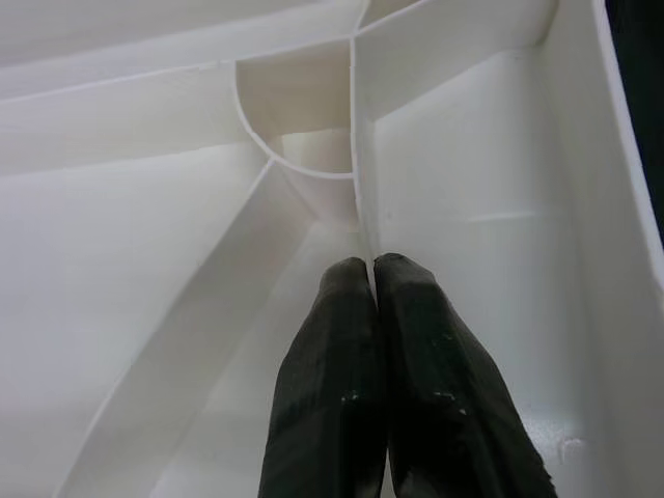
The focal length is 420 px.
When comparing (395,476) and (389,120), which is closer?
(395,476)

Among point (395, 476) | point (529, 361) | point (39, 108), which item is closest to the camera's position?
point (395, 476)

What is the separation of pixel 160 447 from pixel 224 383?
2.3 cm

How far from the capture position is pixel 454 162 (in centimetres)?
12.2

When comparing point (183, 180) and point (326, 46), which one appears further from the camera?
point (183, 180)

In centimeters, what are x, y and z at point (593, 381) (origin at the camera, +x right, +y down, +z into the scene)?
(5.6, 2.9, 9.0)

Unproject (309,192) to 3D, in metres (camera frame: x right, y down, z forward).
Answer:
(-0.007, -0.015, 0.117)

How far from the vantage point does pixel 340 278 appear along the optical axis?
0.079 metres

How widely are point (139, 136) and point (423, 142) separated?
100mm

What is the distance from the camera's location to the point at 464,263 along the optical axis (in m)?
0.112

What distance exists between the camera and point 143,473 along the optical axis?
11.0 cm

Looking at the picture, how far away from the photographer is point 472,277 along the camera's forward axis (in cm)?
11.0

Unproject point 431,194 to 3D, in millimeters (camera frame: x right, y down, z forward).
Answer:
(28, -15, 121)

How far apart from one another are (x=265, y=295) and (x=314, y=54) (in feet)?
0.223

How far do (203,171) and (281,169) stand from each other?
46 millimetres

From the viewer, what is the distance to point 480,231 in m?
0.114

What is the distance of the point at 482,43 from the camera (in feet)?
0.403

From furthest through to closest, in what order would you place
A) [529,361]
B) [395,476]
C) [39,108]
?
[39,108], [529,361], [395,476]

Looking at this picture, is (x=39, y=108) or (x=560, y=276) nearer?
(x=560, y=276)

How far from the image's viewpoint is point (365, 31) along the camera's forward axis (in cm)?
10.7

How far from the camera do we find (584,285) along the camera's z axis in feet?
0.321

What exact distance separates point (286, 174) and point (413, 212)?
0.037 m

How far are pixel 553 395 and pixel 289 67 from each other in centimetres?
10.5
